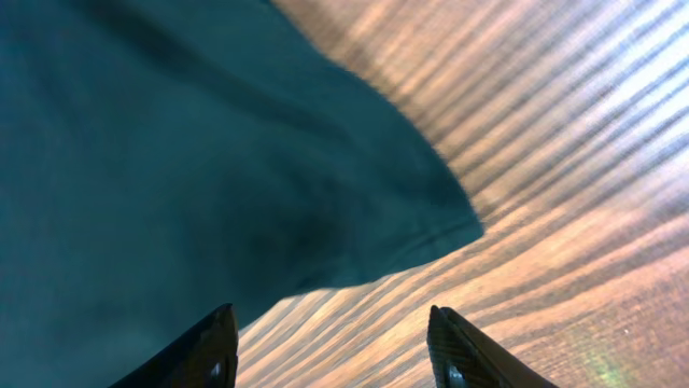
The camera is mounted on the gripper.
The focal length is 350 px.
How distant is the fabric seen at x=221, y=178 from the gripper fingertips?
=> ~8.6 centimetres
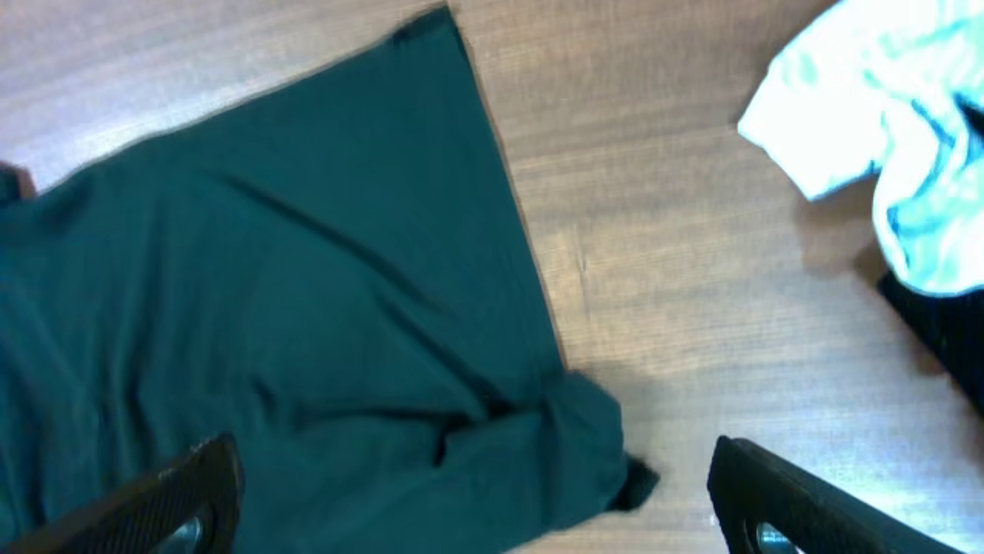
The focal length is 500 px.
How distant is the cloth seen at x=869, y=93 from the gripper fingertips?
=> ~26.7 centimetres
